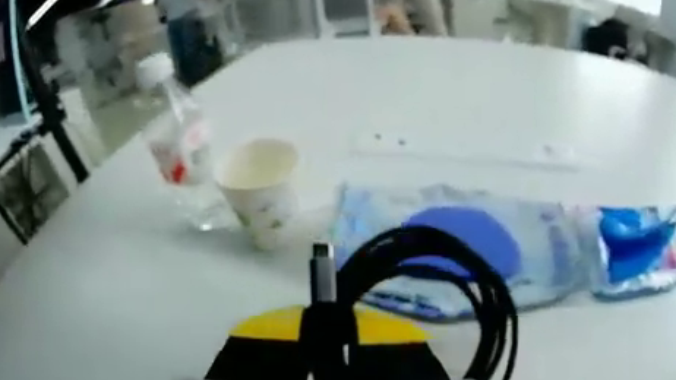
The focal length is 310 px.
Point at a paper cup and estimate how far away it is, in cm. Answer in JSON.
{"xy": [253, 176], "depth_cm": 26.7}
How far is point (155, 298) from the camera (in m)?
0.235
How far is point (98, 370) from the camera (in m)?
0.173
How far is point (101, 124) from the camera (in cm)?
305.6
